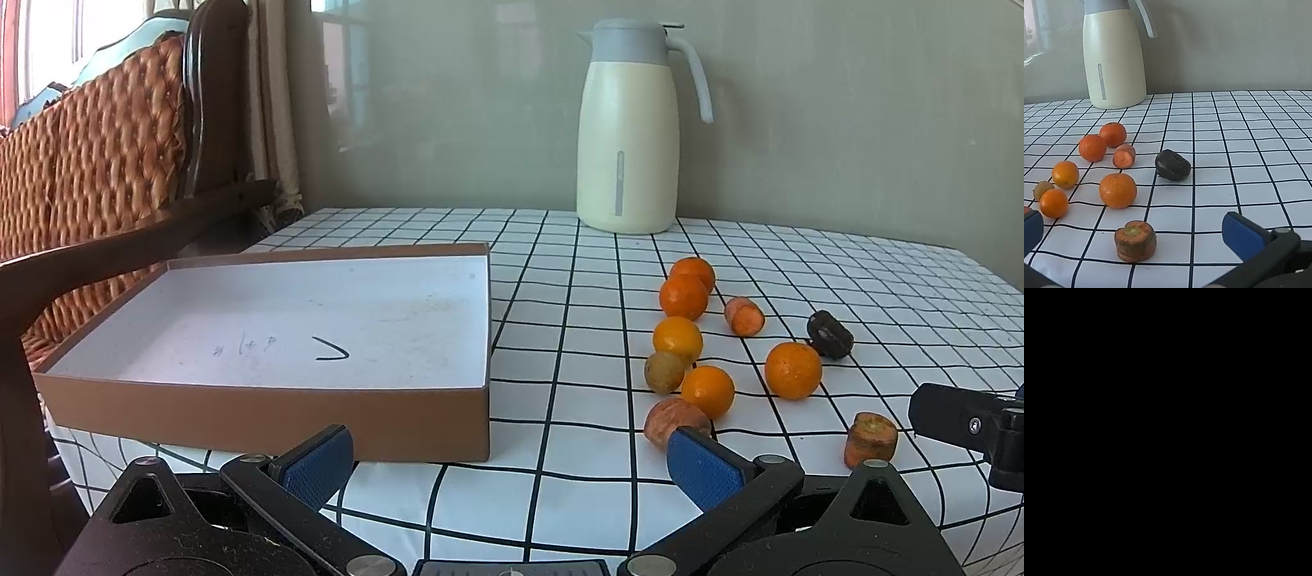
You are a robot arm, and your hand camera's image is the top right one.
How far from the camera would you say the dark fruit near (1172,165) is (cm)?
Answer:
approx. 31.8 centimetres
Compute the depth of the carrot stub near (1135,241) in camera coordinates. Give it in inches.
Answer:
approx. 8.3 inches
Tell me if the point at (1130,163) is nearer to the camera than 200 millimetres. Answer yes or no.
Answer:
no
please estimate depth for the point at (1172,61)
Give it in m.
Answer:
approx. 0.681 metres
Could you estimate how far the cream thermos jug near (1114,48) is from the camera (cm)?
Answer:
approx. 55.0 centimetres
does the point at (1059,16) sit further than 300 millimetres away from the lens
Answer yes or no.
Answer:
yes
